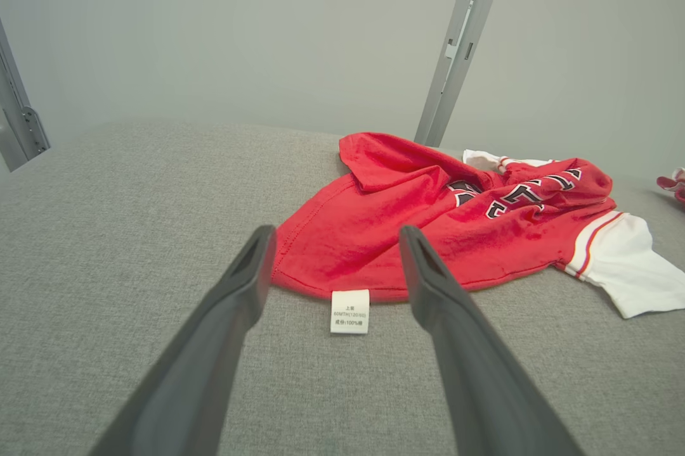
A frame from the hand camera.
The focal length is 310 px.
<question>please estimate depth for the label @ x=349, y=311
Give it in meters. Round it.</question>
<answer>0.20 m</answer>
